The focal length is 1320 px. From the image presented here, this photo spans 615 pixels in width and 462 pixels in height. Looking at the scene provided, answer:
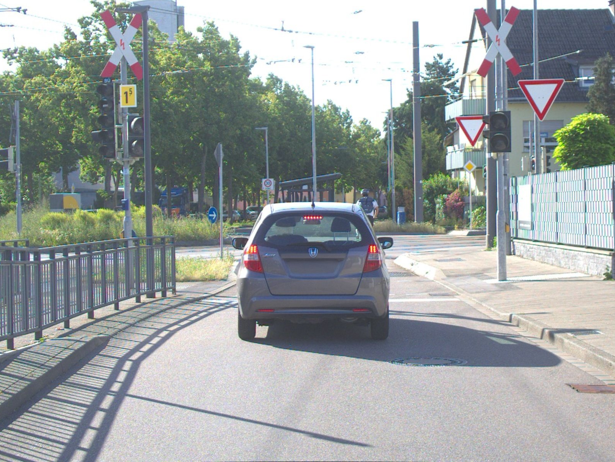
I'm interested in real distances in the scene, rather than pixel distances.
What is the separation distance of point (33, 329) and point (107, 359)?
83 centimetres

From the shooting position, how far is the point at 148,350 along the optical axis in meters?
13.7

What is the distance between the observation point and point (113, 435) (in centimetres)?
875

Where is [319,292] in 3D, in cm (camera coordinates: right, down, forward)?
(12, 64, 1369)

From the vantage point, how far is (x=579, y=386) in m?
11.1

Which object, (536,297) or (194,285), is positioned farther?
(194,285)

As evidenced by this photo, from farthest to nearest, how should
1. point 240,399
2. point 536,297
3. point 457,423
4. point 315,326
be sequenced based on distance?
point 536,297 → point 315,326 → point 240,399 → point 457,423

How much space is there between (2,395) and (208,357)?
141 inches

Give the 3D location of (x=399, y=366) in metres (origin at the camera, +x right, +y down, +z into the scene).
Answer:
(0.88, 1.29, 12.58)

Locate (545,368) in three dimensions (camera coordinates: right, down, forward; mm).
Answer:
(2249, 1284, 12432)

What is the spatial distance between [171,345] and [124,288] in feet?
13.4

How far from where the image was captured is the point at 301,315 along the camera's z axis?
44.8ft

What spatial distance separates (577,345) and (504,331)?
2.21 metres

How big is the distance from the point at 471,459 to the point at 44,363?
16.0 ft

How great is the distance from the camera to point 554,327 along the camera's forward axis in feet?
50.0

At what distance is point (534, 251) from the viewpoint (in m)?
30.1

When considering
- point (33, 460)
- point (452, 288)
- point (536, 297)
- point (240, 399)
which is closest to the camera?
point (33, 460)

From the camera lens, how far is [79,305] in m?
15.5

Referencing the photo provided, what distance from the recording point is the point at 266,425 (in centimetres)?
906

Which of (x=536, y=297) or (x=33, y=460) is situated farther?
(x=536, y=297)

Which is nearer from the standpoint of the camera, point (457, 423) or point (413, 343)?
point (457, 423)

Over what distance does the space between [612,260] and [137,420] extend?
1487 cm

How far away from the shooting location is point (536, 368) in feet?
40.9
